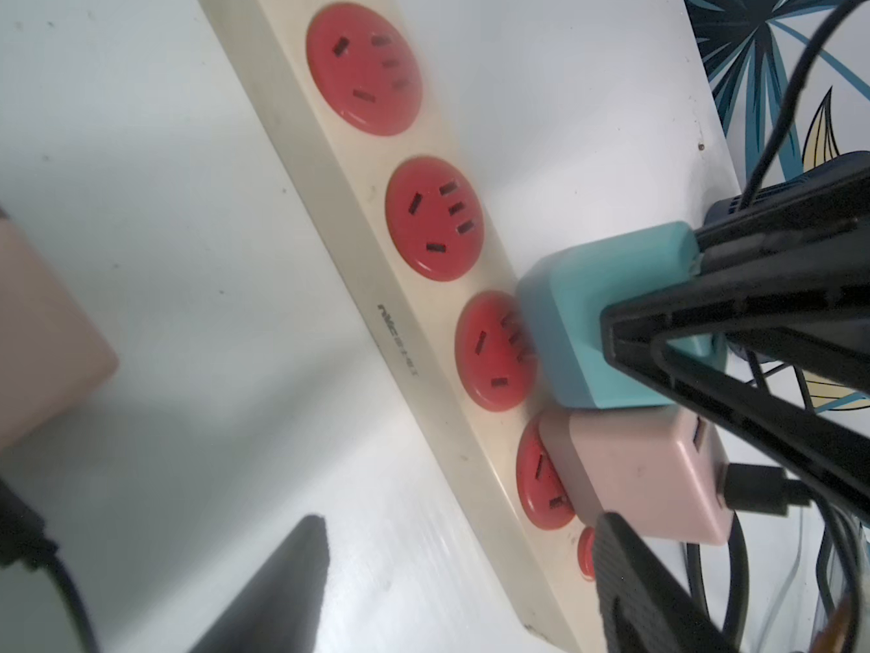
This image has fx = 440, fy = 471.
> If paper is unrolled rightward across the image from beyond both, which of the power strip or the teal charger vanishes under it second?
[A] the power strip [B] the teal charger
B
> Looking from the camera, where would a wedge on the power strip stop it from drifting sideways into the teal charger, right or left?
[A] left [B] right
B
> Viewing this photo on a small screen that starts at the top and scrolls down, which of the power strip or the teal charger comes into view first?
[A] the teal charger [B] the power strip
B
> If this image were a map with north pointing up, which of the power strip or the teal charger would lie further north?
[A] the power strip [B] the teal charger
A
